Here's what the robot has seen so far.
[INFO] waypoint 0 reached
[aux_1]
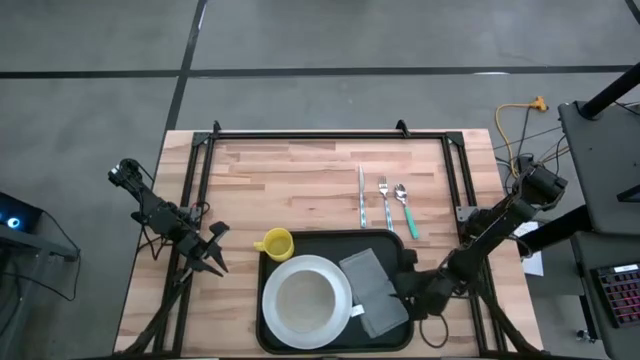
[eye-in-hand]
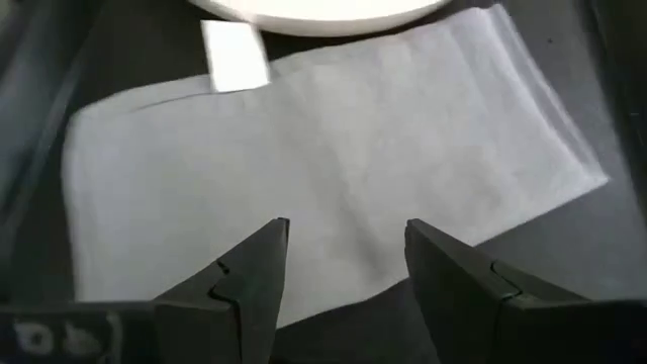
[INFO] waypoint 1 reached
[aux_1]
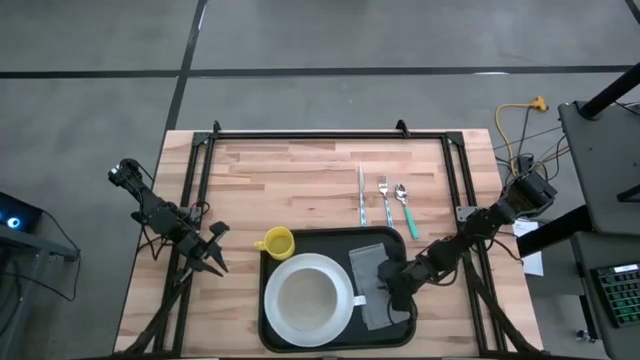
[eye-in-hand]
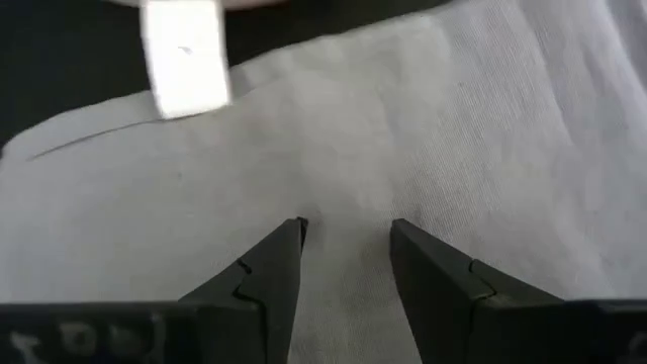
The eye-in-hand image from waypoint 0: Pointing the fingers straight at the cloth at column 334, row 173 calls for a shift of 0.5 cm left and 0.1 cm up.
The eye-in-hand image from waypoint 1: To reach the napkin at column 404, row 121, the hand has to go right.
